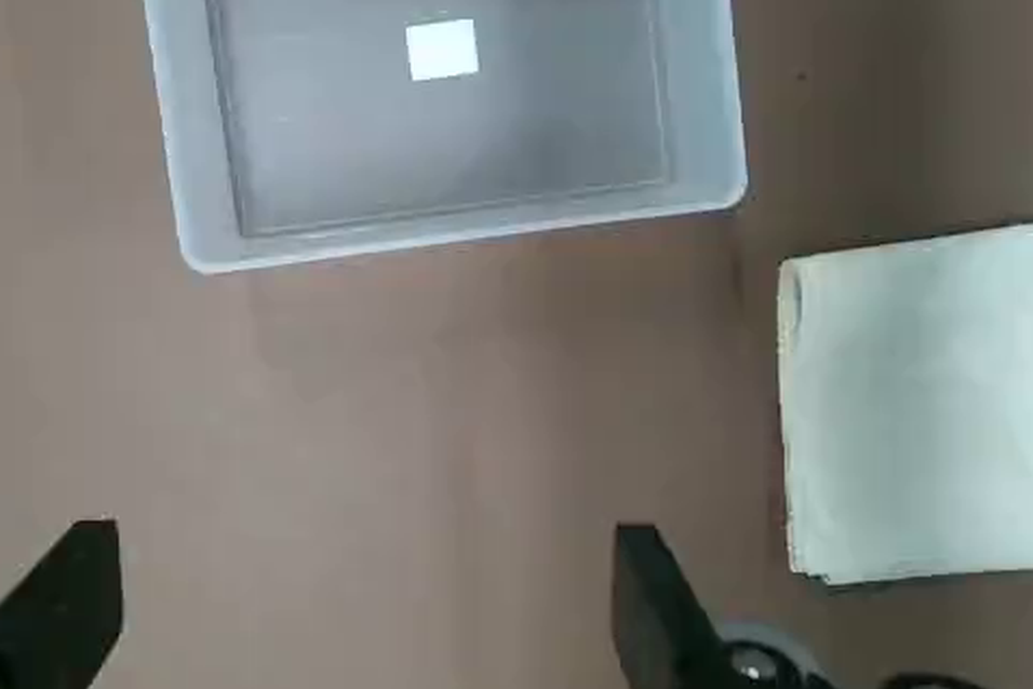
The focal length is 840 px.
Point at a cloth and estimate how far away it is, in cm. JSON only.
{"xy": [943, 359], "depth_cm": 56.4}
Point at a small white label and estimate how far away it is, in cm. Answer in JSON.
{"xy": [444, 52], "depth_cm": 56.7}
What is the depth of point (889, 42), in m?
0.561
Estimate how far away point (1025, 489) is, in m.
0.570
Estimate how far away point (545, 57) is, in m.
0.567
